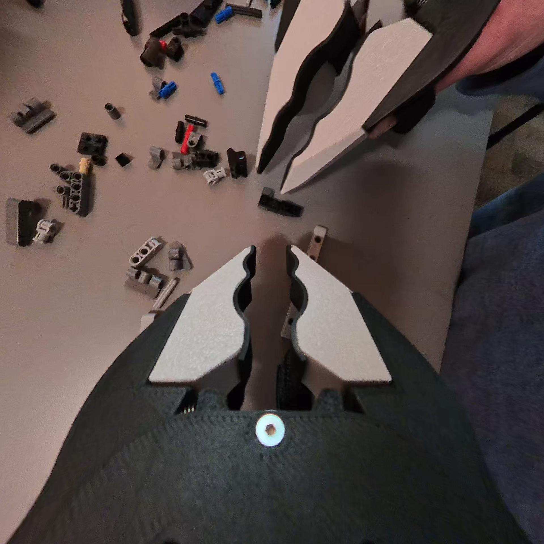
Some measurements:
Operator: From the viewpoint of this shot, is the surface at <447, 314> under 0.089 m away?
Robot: Nope.
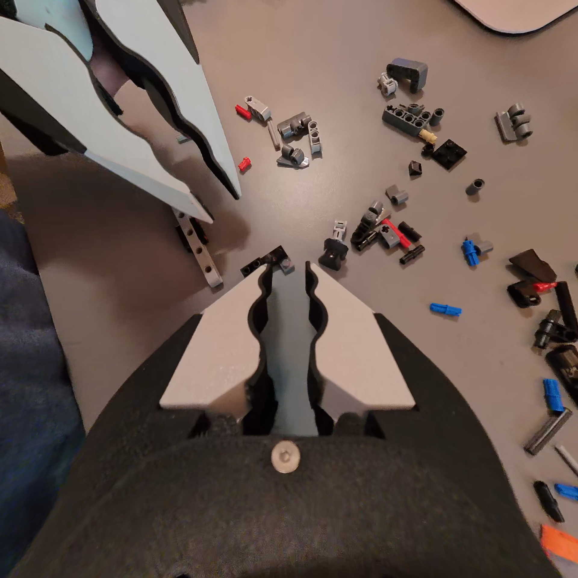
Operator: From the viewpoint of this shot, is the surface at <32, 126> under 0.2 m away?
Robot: Yep.
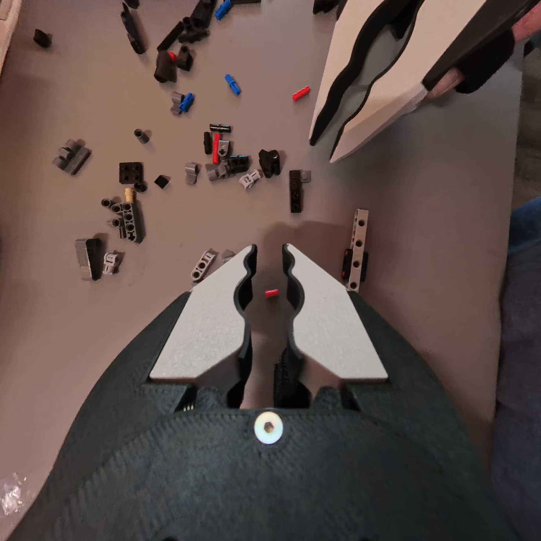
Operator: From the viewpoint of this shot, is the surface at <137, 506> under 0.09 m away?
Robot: Yep.
